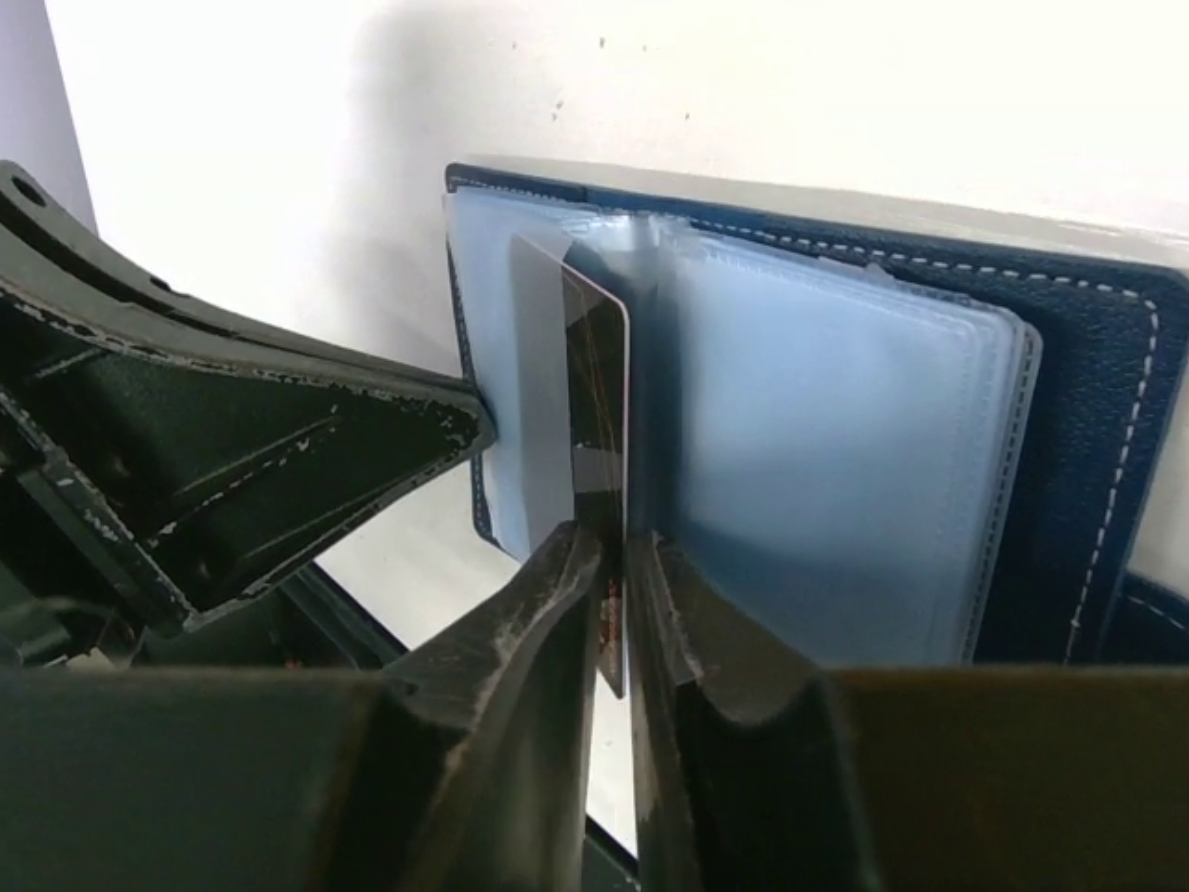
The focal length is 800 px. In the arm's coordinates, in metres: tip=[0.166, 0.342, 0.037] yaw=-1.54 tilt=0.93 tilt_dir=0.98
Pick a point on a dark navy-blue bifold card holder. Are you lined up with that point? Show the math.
Dark navy-blue bifold card holder: pixel (1110, 311)
Where the gripper would land if it went straight down: (621, 536)
Error right in the image ≈ 0.068 m
Error up in the image ≈ 0.052 m
Image right, in the arm's axes = (cos(yaw), sin(yaw)) = (cos(-1.54), sin(-1.54)) = (0.031, -1.000)
Image up, in the arm's axes = (-sin(yaw), cos(yaw)) = (1.000, 0.031)
Move = error right · image right + error up · image up = 0.068 · (0.031, -1.000) + 0.052 · (1.000, 0.031) = (0.054, -0.066) m
Target = tip + move = (0.166, 0.342) + (0.054, -0.066) = (0.220, 0.276) m
Length of the move = √(0.054² + (-0.066)²) = 0.085 m
Lined up (within 0.02 m)? 0.085 ≥ 0.02, so no
